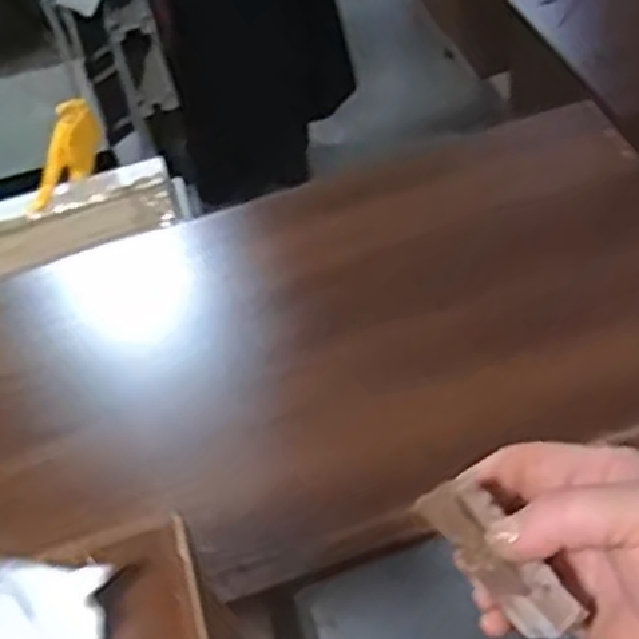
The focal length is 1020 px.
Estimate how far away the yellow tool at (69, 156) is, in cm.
95.2
